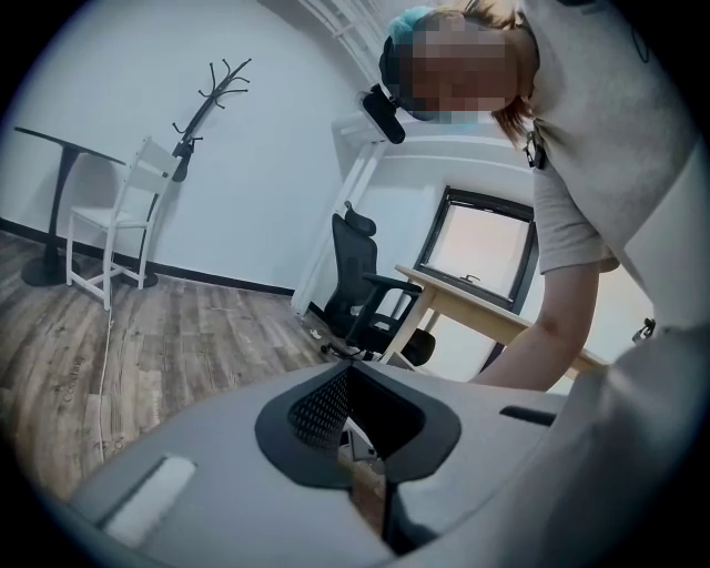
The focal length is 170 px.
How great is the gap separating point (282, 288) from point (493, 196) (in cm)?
239.9

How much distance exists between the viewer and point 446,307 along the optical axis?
51.2 centimetres

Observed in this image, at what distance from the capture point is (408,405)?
0.202 ft

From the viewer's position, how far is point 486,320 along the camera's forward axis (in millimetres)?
431

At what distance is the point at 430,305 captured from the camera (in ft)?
1.778

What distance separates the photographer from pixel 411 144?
1.388 metres

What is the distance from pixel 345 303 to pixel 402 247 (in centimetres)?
75.0

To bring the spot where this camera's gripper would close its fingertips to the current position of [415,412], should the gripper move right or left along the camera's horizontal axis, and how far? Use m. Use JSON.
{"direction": "right", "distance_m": 0.019}

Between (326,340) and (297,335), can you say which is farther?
(326,340)

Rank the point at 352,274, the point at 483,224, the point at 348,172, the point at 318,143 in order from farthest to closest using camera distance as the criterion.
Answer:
the point at 348,172 → the point at 318,143 → the point at 483,224 → the point at 352,274

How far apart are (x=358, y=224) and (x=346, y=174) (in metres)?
1.166

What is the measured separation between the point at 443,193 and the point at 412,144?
59.0 cm

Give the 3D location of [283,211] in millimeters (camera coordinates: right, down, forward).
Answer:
(-682, -658, 1551)

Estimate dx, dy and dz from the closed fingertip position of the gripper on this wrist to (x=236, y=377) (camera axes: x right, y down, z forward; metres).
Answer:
(-0.534, 0.409, 0.504)

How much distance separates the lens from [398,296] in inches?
57.52

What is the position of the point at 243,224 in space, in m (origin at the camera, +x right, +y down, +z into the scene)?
(-0.972, -0.472, 1.326)

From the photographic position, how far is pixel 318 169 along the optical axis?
162.9 centimetres

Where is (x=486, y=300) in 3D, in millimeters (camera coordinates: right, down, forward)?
(1095, 188, 1148)

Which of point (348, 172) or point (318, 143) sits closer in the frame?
point (318, 143)

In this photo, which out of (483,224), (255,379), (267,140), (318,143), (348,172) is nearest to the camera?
(255,379)

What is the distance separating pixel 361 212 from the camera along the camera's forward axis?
1729 millimetres

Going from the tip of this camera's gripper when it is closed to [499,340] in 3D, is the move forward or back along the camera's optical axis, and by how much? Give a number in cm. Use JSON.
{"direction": "forward", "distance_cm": 30.1}

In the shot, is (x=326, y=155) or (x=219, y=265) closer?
(x=219, y=265)

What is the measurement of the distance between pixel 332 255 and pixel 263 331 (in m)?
1.000

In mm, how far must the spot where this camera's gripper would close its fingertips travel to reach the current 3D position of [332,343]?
1190

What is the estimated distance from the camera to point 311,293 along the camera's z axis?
1685 millimetres

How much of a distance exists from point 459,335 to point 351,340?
107.3 centimetres
